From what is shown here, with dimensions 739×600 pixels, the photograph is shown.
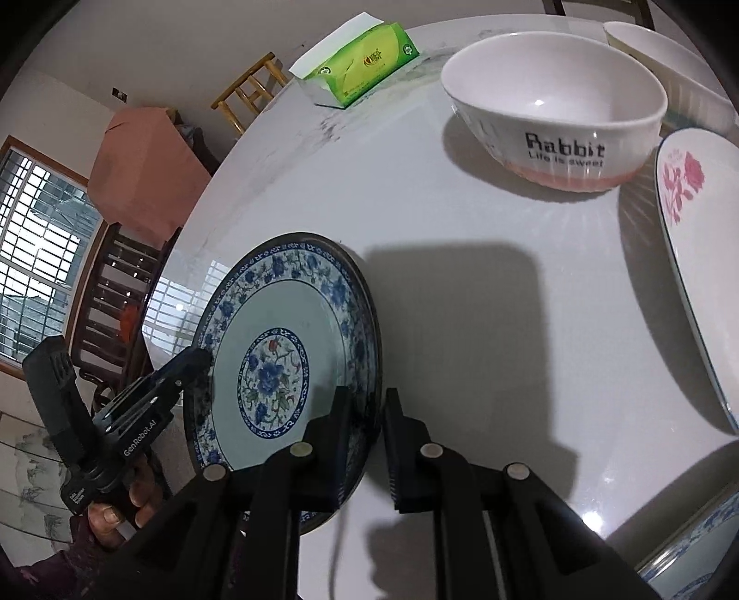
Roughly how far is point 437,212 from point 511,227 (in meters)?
0.044

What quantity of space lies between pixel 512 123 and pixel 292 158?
0.268 m

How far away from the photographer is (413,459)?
0.076 m

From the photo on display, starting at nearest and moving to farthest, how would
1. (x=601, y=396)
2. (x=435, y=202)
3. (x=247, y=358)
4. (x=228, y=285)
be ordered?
(x=601, y=396)
(x=435, y=202)
(x=247, y=358)
(x=228, y=285)

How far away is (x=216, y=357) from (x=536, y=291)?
221 millimetres

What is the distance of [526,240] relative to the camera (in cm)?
11.6

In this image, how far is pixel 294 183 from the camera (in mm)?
249

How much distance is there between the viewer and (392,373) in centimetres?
13.4

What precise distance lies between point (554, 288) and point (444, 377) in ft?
0.209

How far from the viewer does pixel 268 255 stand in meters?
0.192

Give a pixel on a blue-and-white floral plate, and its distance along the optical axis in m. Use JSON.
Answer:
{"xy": [282, 323], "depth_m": 0.176}

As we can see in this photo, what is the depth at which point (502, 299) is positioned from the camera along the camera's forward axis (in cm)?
11.6

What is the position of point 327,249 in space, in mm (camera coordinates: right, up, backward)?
(-22, 40, -158)

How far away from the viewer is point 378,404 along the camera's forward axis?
0.376 feet

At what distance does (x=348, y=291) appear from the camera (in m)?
0.146

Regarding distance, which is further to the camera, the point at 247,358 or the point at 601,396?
the point at 247,358

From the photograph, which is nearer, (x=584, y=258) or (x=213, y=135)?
(x=584, y=258)

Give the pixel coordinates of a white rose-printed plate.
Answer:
[693,231]

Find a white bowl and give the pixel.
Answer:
(665, 65)

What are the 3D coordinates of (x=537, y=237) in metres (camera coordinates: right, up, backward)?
(0.082, 0.039, -0.113)
